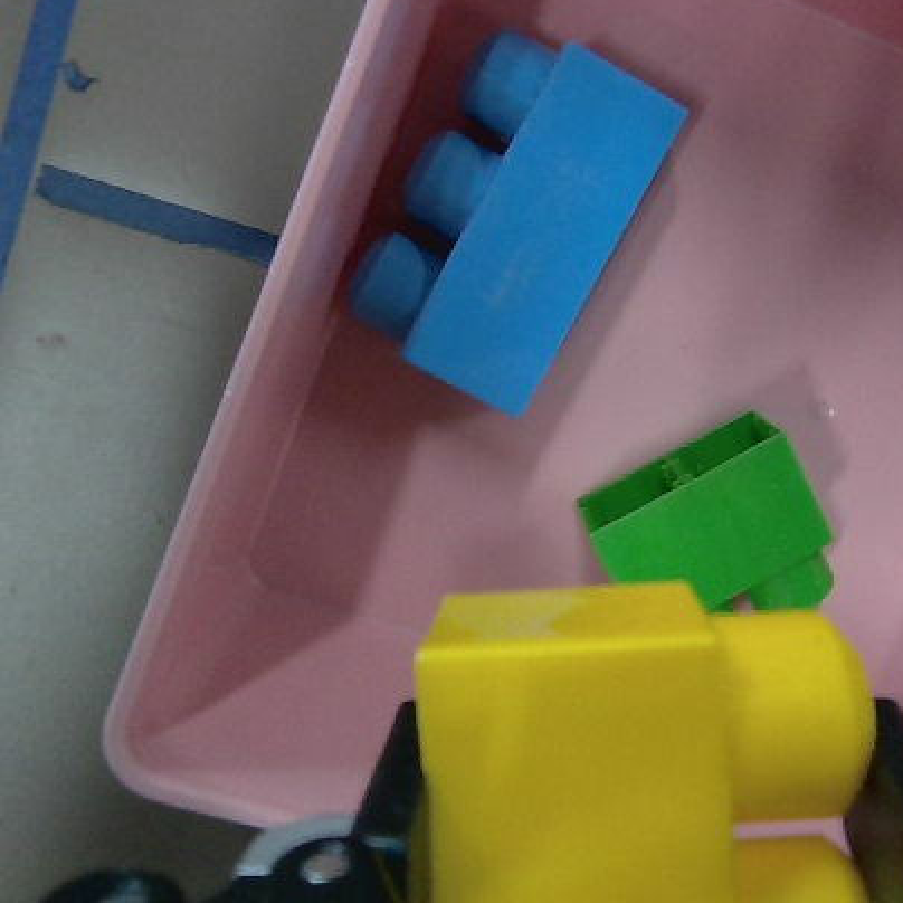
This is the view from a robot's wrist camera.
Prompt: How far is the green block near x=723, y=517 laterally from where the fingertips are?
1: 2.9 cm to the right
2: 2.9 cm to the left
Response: 1

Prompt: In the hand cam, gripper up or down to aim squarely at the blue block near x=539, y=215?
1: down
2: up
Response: 2

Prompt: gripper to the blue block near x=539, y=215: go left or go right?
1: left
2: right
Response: 1

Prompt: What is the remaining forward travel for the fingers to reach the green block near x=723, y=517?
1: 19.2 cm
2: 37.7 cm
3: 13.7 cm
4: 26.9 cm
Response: 3

